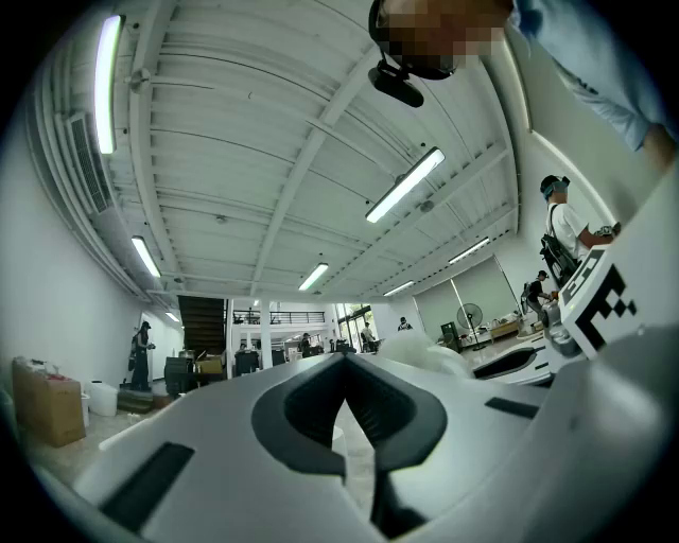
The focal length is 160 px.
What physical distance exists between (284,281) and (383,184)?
3.092 m

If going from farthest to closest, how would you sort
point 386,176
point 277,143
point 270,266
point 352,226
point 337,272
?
point 337,272 → point 270,266 → point 352,226 → point 386,176 → point 277,143

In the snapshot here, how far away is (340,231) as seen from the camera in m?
2.589

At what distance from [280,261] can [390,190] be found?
2.350 metres

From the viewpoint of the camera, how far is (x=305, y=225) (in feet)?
7.573

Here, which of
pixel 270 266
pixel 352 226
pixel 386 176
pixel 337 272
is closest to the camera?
pixel 386 176

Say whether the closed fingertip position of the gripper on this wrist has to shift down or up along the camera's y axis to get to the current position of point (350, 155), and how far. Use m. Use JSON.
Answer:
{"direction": "up", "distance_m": 1.299}

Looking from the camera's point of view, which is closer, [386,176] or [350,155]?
[350,155]

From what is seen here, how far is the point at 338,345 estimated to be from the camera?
495.2cm

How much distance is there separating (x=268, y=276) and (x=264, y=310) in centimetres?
103.6

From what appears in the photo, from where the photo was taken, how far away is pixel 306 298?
478.2 centimetres

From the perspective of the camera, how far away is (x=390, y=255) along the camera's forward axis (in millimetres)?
3606

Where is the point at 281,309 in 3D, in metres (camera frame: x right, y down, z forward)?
(-2.325, 1.448, 5.931)

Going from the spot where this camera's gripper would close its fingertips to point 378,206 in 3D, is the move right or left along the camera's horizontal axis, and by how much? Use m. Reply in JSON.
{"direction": "right", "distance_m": 0.433}

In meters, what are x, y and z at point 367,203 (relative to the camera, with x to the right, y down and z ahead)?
(0.369, -0.974, 2.130)

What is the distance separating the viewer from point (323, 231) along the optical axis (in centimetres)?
251.8

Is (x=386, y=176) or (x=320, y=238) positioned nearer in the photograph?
(x=386, y=176)

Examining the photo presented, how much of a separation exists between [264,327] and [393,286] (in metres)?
4.316

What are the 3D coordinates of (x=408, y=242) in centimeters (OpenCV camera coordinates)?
(144.0, -63.7, 323.0)

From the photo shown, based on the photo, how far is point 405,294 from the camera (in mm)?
6198

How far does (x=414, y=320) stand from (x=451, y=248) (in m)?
3.224

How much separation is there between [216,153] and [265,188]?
25.66 inches

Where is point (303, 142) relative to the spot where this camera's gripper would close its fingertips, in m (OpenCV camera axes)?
(-0.371, -1.313, 1.171)

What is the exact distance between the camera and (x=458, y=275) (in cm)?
484.8

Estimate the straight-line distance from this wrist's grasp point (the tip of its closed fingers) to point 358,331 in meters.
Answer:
6.384

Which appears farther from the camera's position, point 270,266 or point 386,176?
point 270,266

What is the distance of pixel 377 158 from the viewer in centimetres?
154.8
